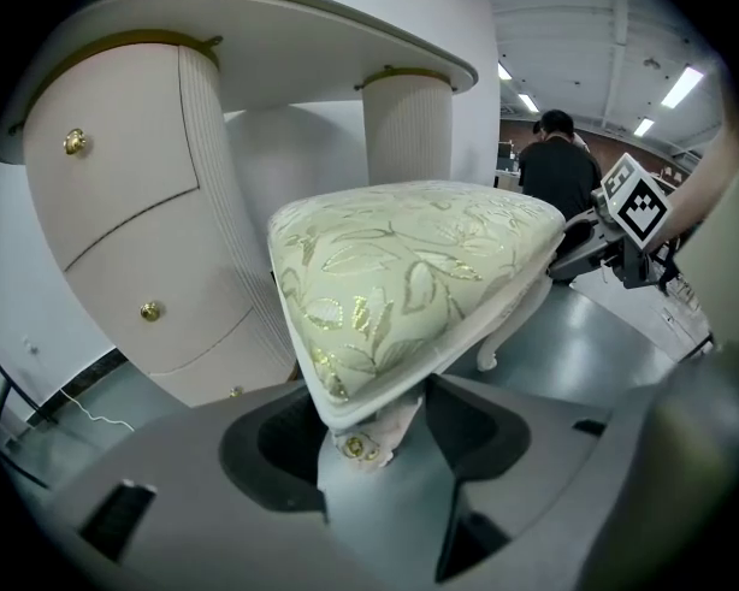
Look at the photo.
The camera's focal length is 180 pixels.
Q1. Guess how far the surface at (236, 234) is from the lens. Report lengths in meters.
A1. Around 0.471 m

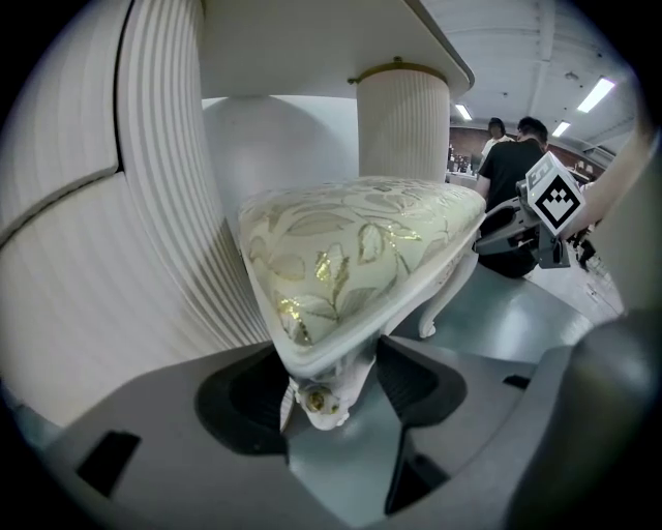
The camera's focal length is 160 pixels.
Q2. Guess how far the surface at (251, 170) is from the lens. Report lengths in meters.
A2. Around 0.481 m

